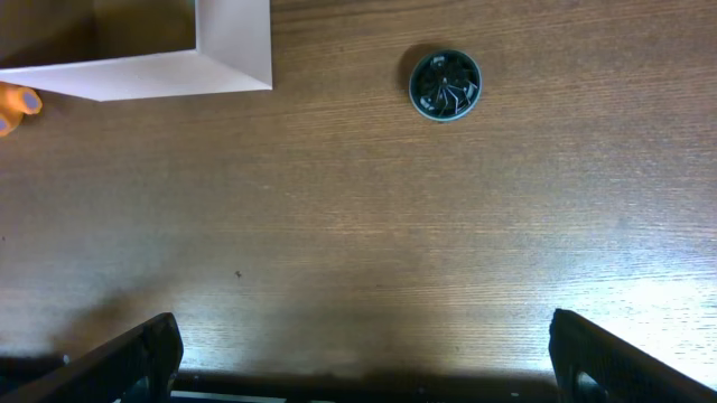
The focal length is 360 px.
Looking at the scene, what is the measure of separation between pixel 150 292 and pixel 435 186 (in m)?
0.302

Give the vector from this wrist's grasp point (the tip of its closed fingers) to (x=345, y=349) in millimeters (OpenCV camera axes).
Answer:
(-9, 100, 233)

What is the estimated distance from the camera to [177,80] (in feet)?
0.890

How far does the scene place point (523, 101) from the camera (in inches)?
10.99

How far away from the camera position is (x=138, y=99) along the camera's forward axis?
352 millimetres

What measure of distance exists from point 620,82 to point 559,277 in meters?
0.152

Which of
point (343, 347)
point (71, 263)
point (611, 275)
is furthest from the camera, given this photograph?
point (71, 263)

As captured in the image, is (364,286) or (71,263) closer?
(364,286)

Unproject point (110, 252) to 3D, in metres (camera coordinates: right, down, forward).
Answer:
(-0.254, 0.054, 0.374)

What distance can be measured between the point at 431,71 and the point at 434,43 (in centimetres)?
3.7

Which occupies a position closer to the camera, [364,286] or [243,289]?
[364,286]

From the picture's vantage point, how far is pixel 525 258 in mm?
289

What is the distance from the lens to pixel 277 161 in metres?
0.326

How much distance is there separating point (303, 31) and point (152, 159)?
0.191 meters

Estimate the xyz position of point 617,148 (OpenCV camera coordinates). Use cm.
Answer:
(19.6, -3.9, 26.8)

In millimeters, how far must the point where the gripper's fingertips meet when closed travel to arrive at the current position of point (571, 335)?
51

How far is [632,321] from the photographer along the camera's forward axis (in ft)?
0.906

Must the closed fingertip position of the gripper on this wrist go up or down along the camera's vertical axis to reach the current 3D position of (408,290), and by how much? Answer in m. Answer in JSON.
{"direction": "down", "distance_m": 0.042}

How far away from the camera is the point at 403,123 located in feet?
0.984

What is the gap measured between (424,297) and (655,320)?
174 mm

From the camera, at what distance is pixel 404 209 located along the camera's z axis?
306 mm

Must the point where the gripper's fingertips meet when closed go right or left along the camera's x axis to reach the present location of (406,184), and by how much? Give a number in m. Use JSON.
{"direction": "right", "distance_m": 0.043}

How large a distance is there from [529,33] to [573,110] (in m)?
0.067

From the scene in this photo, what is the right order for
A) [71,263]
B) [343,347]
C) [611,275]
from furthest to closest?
[71,263]
[343,347]
[611,275]

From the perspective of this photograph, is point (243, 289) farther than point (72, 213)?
No

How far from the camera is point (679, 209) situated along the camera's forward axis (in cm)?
26.3

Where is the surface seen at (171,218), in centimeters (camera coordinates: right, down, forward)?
(-18.0, 1.8, 35.5)
